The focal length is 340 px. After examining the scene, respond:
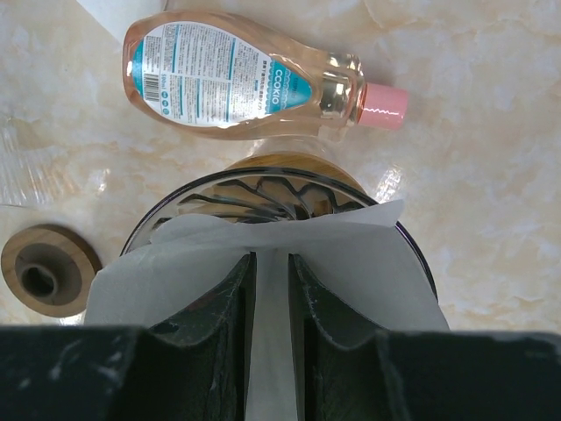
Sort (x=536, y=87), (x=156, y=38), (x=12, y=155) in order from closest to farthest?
1. (x=156, y=38)
2. (x=536, y=87)
3. (x=12, y=155)

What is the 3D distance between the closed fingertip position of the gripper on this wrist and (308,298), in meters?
0.057

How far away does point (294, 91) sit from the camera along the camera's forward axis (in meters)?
0.232

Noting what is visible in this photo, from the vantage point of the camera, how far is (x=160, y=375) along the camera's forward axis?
0.129 ft

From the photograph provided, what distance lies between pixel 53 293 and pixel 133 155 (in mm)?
162

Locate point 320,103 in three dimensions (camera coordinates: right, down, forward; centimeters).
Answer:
(2.7, -7.6, 23.6)

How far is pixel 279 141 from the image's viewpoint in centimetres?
29.5

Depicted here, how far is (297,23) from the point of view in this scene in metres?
0.266

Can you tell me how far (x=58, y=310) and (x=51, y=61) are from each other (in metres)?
0.241

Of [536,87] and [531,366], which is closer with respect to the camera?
[531,366]

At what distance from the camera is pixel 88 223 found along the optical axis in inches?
13.15

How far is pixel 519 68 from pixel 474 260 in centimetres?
16.4

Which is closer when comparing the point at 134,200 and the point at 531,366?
the point at 531,366

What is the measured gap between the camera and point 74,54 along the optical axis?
28.6 centimetres

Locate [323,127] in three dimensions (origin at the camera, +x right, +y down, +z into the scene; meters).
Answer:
(0.032, -0.064, 0.256)

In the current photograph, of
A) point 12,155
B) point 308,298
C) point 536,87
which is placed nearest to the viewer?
point 308,298

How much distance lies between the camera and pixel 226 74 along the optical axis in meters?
0.233

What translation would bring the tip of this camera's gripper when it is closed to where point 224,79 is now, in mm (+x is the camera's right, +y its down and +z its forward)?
(-34, -112, 85)

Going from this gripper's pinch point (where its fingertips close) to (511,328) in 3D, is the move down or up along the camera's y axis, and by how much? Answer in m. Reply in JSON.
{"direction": "down", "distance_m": 0.092}

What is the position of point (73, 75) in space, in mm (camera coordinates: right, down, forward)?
(-178, -118, 292)

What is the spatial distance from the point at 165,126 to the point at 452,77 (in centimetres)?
24.1

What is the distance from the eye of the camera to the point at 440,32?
26.0 cm

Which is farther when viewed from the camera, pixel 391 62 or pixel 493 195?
pixel 493 195

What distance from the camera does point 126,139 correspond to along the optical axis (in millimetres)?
305

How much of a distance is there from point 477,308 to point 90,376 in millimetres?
371

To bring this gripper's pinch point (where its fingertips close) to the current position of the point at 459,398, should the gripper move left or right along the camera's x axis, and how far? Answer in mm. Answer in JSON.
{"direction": "right", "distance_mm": 20}

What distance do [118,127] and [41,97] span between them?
0.072 m
